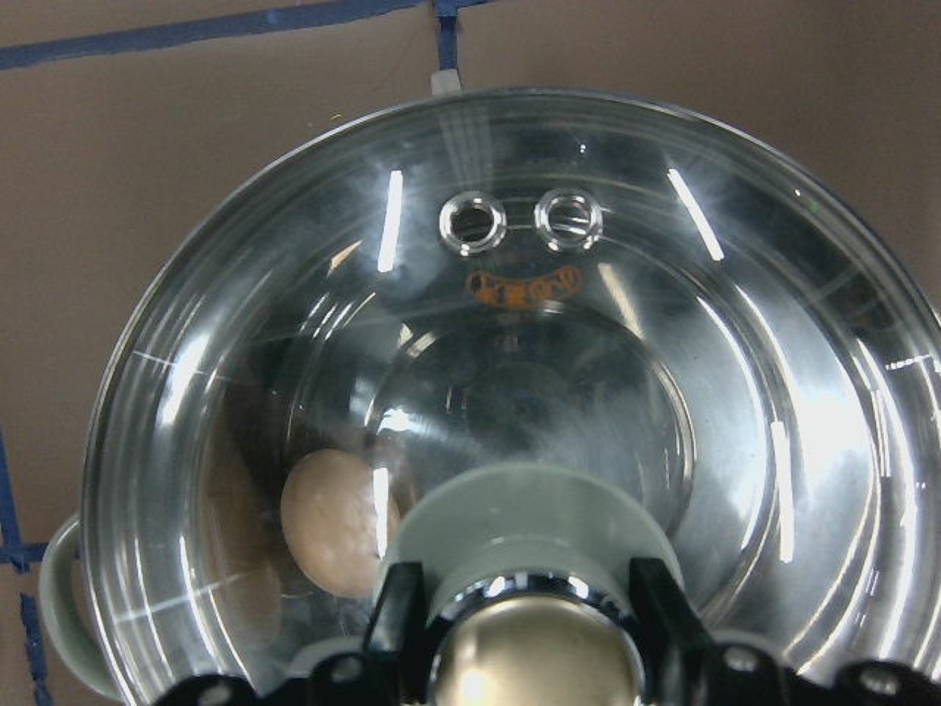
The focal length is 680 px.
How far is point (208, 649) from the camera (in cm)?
20.3
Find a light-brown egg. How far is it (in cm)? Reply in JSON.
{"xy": [338, 503], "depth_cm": 22.5}
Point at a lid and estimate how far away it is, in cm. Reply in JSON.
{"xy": [443, 286], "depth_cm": 21.7}
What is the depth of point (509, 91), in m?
0.184
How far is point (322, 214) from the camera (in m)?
0.197
